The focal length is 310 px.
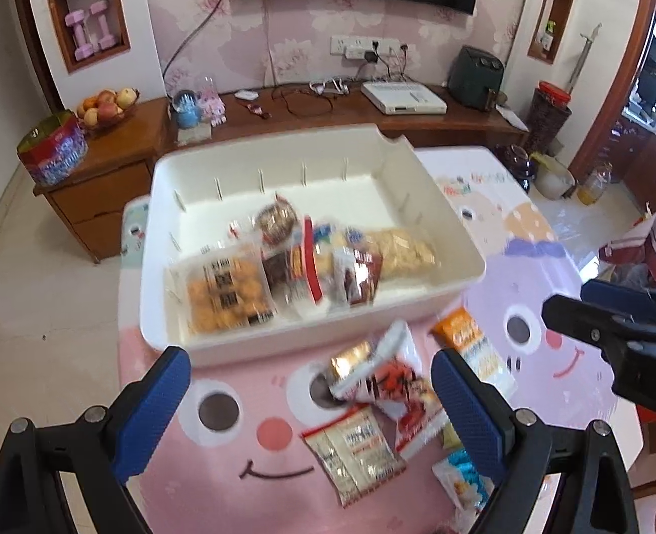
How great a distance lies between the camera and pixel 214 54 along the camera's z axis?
0.996 metres

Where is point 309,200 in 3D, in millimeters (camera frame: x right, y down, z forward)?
(-25, -91, 413)

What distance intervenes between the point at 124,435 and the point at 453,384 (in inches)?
3.94

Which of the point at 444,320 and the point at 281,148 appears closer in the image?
the point at 444,320

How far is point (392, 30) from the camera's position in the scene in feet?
3.603

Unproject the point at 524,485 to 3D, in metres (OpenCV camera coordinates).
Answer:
(0.044, 0.047, 0.044)

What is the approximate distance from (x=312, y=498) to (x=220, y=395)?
134mm

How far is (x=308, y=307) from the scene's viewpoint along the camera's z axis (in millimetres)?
328

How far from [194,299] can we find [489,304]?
1.112 ft

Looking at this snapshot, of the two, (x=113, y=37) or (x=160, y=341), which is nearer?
(x=160, y=341)

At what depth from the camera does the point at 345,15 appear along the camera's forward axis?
1.000 meters

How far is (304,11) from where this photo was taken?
94.3 centimetres

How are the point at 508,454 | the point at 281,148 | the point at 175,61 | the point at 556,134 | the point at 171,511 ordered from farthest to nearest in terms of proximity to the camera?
the point at 556,134 → the point at 175,61 → the point at 281,148 → the point at 171,511 → the point at 508,454

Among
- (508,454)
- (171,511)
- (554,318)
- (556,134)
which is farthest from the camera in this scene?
(556,134)

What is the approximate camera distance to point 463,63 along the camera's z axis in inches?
45.69

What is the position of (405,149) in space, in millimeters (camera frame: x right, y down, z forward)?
(101, -149, 368)

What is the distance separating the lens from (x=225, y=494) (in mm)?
218

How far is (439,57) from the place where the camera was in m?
1.259

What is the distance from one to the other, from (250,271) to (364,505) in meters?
0.258

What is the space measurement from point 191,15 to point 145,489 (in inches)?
54.47

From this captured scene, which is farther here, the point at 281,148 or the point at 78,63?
the point at 78,63

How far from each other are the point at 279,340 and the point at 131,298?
205 mm

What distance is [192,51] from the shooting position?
37.30 inches
